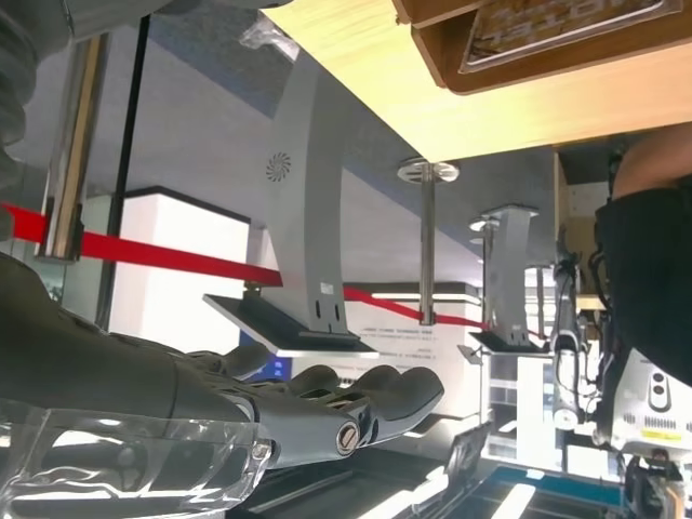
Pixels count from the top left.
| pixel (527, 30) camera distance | 0.145 metres |
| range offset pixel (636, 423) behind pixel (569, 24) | 1.327 metres |
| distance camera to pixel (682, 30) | 0.151 metres |
